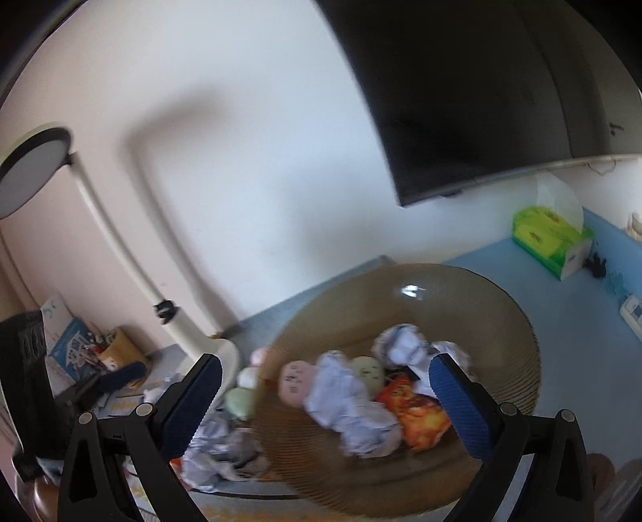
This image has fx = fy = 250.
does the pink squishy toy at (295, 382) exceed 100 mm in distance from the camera yep
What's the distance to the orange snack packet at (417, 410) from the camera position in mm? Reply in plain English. The camera is 194 mm from the orange snack packet at (417, 410).
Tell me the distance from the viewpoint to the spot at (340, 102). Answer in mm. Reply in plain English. Depth: 260 mm.
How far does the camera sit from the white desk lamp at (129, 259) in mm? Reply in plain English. About 275 mm from the camera.
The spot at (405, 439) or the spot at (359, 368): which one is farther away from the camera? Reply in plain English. The spot at (359, 368) is further away.
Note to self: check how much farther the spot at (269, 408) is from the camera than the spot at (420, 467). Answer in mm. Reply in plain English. 62 mm, approximately.
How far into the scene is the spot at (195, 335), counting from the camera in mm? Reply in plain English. That's 361 mm.
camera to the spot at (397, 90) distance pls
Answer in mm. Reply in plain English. Looks like 169 mm.
